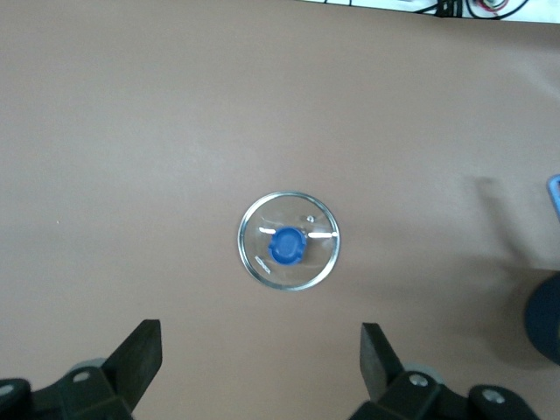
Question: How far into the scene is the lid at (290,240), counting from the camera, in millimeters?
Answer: Maybe 529 millimeters.

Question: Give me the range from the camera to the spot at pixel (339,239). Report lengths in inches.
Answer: The camera is 22.8 inches from the spot at pixel (339,239).

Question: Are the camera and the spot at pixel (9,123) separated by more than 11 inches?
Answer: yes

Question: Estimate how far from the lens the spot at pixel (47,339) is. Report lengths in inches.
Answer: I'd say 24.0 inches.

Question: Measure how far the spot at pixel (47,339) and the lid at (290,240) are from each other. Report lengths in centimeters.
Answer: 48.3 centimeters or so.

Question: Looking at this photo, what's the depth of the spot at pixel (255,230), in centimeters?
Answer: About 58.2 centimeters from the camera.

